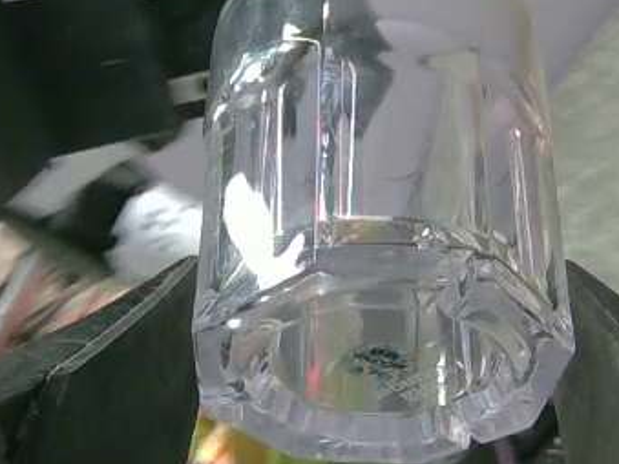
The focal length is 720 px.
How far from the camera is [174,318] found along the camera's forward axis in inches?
4.92

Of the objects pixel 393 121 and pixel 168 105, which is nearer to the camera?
pixel 393 121

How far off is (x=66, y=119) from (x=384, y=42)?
13.3 cm

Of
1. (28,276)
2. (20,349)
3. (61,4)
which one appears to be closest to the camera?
(20,349)

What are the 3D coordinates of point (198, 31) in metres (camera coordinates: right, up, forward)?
(-0.035, 0.064, 0.230)

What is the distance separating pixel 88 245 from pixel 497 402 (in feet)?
1.559

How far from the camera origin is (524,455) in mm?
516

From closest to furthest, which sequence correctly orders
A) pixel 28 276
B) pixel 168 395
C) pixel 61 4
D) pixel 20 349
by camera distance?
pixel 20 349
pixel 168 395
pixel 61 4
pixel 28 276

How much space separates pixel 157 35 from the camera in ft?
0.743

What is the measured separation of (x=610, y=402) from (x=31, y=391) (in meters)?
0.073

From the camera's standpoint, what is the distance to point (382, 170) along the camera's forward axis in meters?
0.116

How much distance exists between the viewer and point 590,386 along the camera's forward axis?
0.107 meters

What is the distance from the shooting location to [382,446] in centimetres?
12.8

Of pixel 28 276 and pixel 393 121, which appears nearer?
pixel 393 121

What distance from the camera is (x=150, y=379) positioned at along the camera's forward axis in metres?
0.115

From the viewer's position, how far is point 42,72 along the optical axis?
22.3 cm

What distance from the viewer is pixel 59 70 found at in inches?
8.83

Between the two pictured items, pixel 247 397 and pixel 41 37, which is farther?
pixel 41 37

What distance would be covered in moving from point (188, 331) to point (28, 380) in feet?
0.137

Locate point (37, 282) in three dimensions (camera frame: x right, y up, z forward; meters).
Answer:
(-0.345, -0.062, 0.978)

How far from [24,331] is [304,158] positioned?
0.945 metres

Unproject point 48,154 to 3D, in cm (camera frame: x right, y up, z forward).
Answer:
(-7.4, 2.3, 21.5)

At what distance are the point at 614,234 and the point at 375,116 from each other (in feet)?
1.610
